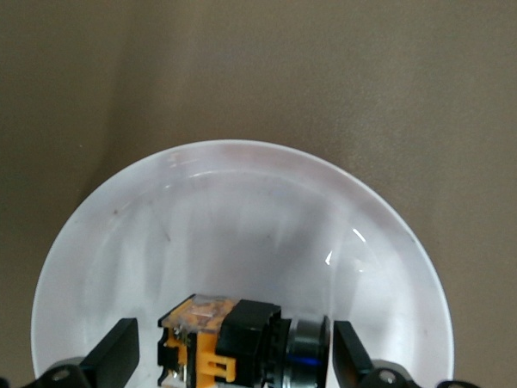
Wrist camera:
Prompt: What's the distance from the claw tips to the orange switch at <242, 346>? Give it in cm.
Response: I'd put it at 4.1 centimetres.

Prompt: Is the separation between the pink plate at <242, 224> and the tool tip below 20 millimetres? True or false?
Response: false

